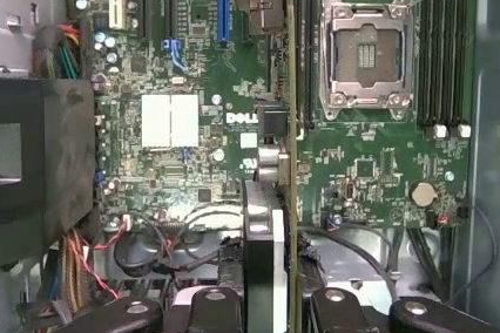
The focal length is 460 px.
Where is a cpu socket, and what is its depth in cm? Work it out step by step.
Location: (366, 38)
Opposite edges: (366, 4), (366, 108)
Size in the image = 108 - 4 = 104 px
True size ≈ 8.3 cm
Distance from the camera = focal length × true size / size in the image = 460 × 8.3 / 104 = 36.7 cm
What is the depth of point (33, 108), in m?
0.246
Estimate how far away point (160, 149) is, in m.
0.366
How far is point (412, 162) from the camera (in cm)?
38.4
